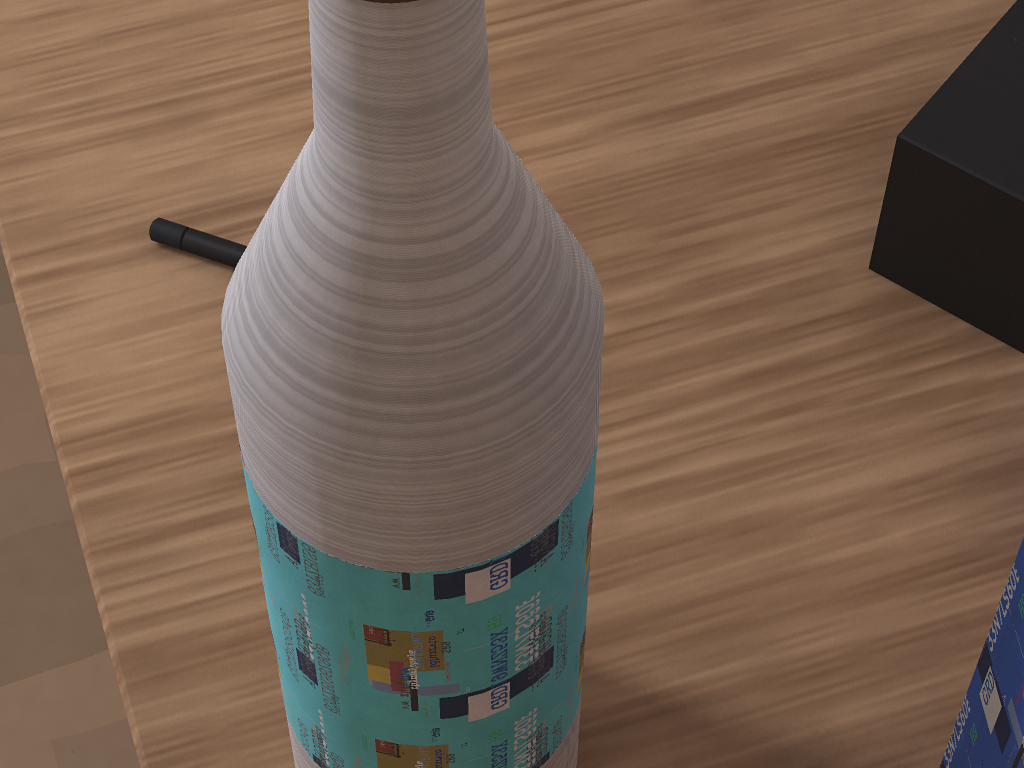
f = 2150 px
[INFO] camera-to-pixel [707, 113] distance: 28.1 in
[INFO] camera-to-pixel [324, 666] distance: 18.8 in
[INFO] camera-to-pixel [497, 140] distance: 15.3 in
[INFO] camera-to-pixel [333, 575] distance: 17.4 in
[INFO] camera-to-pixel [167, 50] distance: 28.7 in
